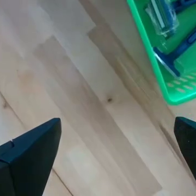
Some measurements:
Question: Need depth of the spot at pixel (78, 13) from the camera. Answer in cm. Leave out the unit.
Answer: 19.4

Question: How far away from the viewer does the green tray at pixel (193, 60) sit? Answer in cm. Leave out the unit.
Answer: 18.6

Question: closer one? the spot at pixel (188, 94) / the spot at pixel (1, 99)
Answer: spot at pixel (188, 94)

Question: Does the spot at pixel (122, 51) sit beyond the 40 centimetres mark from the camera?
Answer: No.

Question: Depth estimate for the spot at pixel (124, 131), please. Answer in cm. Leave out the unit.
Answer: 20.6

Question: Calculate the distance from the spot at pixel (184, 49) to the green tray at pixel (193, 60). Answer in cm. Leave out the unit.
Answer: 2.3

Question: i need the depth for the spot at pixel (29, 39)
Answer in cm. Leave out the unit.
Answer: 20.2

